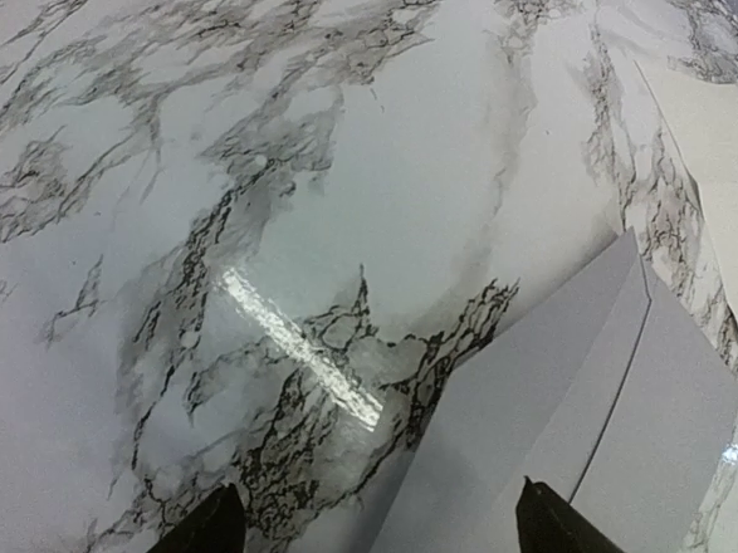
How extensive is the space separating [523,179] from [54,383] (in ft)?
0.63

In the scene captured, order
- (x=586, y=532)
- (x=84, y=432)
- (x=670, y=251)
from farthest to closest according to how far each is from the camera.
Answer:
(x=670, y=251)
(x=84, y=432)
(x=586, y=532)

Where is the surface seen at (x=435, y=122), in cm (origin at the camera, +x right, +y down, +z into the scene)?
(2.7, -6.3, 16.4)

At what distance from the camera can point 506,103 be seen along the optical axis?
175 mm

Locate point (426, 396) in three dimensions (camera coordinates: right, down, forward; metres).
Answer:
(0.019, 0.039, 0.134)

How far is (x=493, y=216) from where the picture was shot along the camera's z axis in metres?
0.16

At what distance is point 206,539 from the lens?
0.07m

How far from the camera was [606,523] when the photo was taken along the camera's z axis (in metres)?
0.13

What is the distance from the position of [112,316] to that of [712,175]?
31.8 centimetres

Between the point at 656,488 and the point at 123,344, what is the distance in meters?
0.22

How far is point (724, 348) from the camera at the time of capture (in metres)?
0.17

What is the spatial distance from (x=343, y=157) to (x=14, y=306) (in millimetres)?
133

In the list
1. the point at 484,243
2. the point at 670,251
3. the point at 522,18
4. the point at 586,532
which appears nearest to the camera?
the point at 586,532

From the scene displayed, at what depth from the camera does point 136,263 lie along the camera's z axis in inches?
5.02

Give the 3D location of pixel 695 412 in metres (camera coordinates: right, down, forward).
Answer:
(0.157, 0.064, 0.154)

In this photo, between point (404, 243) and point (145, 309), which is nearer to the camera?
point (145, 309)

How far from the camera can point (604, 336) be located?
15.3 cm

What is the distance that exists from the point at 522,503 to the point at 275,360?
0.08 metres

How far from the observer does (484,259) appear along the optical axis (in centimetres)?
15.1

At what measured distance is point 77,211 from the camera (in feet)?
0.42

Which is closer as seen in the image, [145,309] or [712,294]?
[145,309]

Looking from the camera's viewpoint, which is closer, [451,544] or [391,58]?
[451,544]

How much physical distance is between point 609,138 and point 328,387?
7.03 inches
